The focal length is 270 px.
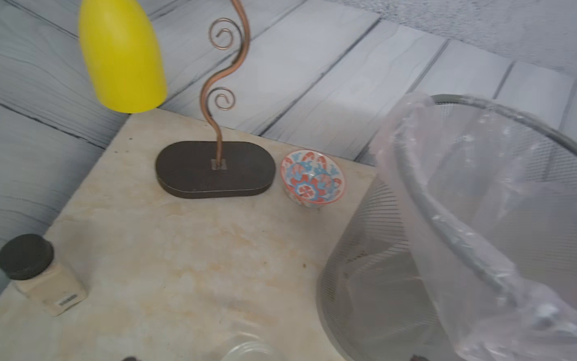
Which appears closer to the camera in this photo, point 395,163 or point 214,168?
point 395,163

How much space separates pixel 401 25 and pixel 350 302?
415mm

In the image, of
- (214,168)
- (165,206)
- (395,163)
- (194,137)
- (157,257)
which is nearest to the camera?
(395,163)

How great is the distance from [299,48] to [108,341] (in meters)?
0.493

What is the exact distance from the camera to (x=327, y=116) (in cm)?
57.9

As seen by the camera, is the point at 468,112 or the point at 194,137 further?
the point at 194,137

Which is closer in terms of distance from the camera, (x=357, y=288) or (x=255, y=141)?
(x=357, y=288)

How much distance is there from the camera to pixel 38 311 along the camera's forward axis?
290 millimetres

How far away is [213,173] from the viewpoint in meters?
0.473

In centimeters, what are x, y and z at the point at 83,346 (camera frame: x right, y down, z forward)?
(-23.8, 17.9, 28.2)

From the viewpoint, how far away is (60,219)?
0.366 metres

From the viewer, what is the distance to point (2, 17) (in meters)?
0.317

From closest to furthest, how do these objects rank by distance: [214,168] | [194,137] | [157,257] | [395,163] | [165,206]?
[395,163] → [157,257] → [165,206] → [214,168] → [194,137]

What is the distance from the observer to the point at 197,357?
0.312 metres

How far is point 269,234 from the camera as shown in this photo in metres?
0.448

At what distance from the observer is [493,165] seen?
32.9 cm

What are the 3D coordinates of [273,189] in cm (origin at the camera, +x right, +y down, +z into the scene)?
(-2.8, 1.9, 50.8)

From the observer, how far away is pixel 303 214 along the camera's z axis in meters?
0.493

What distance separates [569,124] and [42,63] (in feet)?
2.932

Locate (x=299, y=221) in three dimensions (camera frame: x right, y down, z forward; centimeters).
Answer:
(1.9, 7.0, 48.3)

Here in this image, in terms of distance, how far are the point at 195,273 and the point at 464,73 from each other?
1.806 feet

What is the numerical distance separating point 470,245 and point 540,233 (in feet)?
0.639

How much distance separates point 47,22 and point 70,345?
402 millimetres
